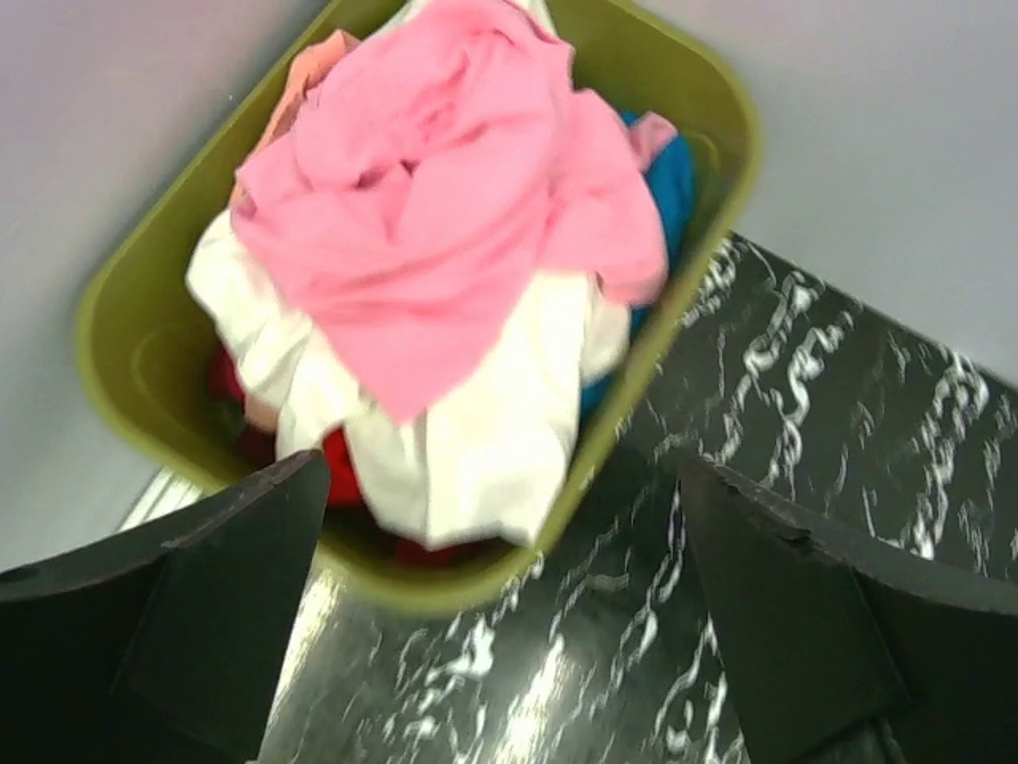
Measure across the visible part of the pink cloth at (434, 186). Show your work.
Real size ≈ 15.1 cm
Edge pixels: (355, 51), (509, 313)
Size in pixels = sqrt((509 - 355)^2 + (313 - 51)^2) = 304 px
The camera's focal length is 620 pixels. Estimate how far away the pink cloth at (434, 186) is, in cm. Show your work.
Distance from the camera = focal length * real size / size in pixels = 620 * 15.1 / 304 = 30.8 cm
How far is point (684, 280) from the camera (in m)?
0.357
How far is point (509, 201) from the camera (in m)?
0.310
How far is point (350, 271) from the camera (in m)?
0.308
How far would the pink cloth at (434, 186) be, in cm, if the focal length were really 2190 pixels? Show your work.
Distance from the camera = focal length * real size / size in pixels = 2190 * 15.1 / 304 = 108.8 cm
